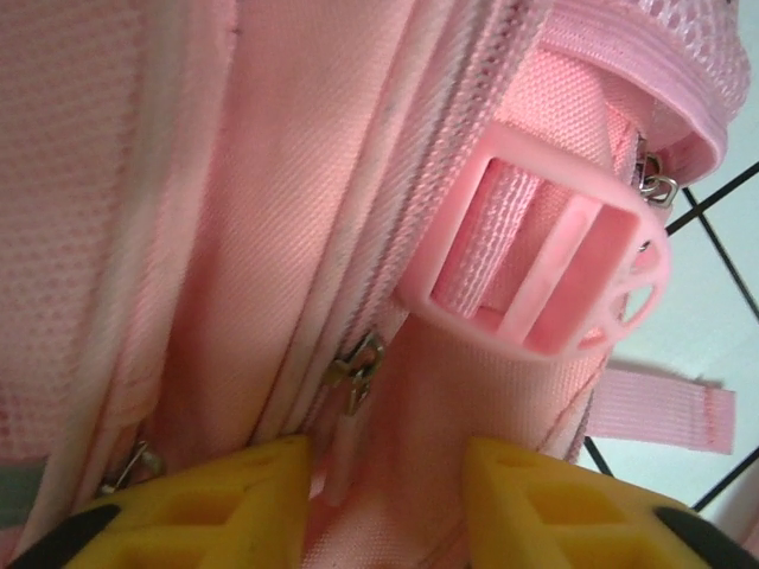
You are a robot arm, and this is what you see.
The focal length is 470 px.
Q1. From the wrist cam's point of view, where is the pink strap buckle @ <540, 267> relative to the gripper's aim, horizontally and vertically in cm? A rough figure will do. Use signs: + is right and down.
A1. 2, -4

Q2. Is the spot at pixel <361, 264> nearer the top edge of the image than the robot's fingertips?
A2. yes

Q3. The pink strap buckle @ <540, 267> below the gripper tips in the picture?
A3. no

